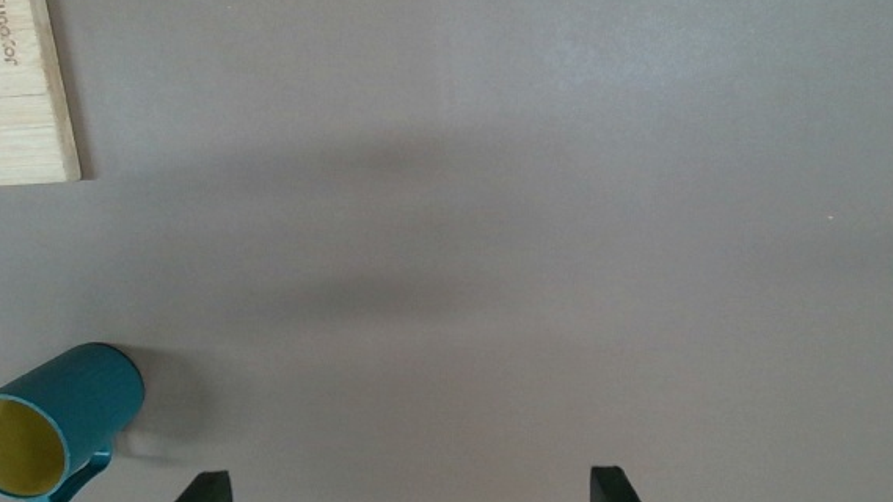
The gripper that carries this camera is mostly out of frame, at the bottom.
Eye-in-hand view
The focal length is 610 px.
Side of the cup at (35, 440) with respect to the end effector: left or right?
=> left
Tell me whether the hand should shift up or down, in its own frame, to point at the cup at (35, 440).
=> down
